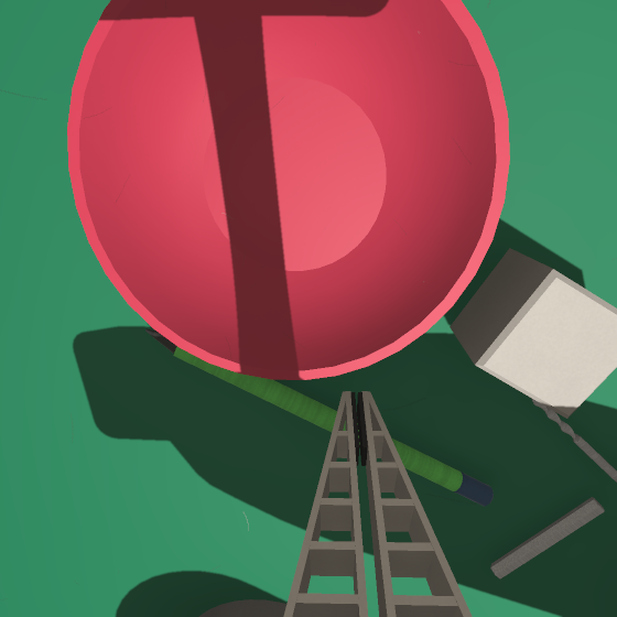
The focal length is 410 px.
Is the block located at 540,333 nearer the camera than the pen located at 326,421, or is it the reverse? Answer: The block
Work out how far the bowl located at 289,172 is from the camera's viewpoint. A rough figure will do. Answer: About 13 cm
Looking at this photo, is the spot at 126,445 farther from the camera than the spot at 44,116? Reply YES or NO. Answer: YES
